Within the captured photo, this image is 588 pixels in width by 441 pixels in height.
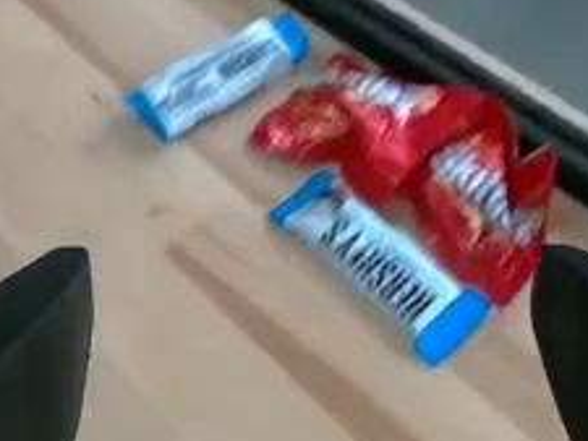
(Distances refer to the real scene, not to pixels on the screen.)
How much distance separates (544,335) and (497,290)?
0.23 m

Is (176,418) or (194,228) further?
(194,228)

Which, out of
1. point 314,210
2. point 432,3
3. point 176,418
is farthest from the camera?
point 432,3

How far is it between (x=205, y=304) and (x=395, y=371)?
0.08 meters

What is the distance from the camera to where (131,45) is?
0.42 m

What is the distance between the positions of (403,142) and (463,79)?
53 millimetres

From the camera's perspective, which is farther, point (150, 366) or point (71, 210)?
point (71, 210)

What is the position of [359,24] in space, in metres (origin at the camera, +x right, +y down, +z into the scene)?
(0.031, -0.096, 0.410)

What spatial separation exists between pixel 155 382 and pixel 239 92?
13.9 centimetres

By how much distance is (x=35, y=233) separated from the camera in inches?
14.21

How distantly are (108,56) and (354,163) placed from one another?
14.2 cm

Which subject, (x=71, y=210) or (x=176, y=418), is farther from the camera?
(x=71, y=210)

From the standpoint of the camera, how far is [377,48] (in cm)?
40.9

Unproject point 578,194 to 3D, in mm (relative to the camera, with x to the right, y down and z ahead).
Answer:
(121, -12, 370)

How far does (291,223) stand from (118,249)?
73mm

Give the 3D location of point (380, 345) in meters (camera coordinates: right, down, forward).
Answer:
(0.032, 0.047, 0.333)

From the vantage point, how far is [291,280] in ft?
1.14

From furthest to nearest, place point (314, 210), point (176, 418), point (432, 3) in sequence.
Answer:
point (432, 3), point (314, 210), point (176, 418)

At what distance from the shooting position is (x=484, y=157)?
0.36 metres

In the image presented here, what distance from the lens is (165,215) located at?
14.41 inches

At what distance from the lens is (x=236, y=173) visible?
37.8cm

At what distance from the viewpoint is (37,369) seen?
0.280ft

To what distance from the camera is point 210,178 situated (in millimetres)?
376
